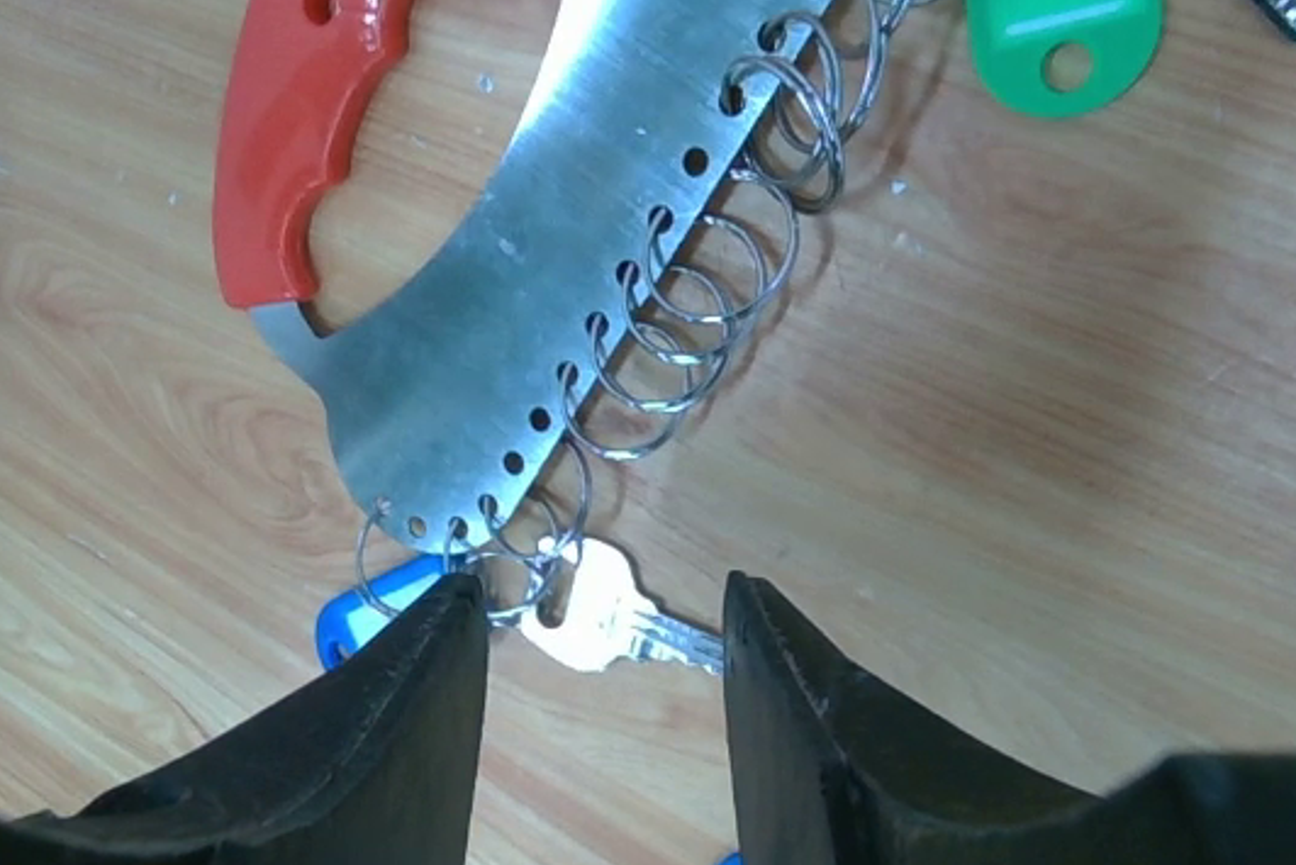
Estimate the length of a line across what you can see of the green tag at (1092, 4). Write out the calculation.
Actual size ≈ 2.2 cm
Endpoints: (968, 4), (1160, 4)
Size in pixels = 1160 - 968 = 192 px
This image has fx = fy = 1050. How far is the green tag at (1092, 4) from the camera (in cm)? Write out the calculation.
Distance from the camera = focal length · actual size / size in pixels = 1050 · 2.2 / 192 = 12.0 cm
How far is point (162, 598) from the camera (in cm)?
24.2
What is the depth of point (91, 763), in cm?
27.4
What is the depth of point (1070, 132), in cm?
13.6
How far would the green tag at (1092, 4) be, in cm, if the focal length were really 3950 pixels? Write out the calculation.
Distance from the camera = focal length · actual size / size in pixels = 3950 · 2.2 / 192 = 45.3 cm
